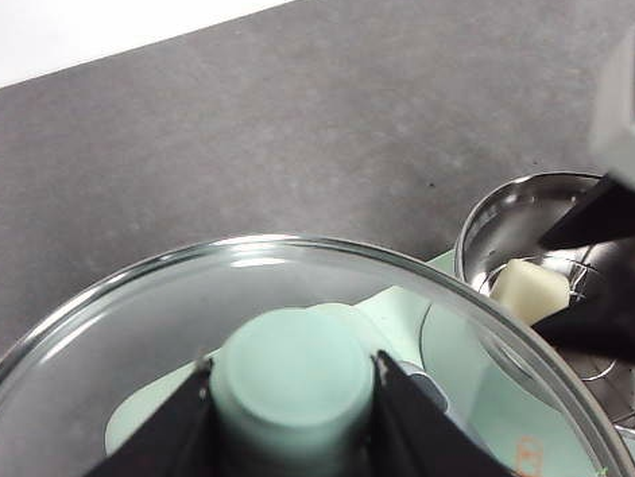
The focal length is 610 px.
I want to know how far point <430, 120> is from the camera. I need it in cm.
It's roughly 58.4 centimeters from the lens.
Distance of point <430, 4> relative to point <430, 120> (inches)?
7.5 inches or so.
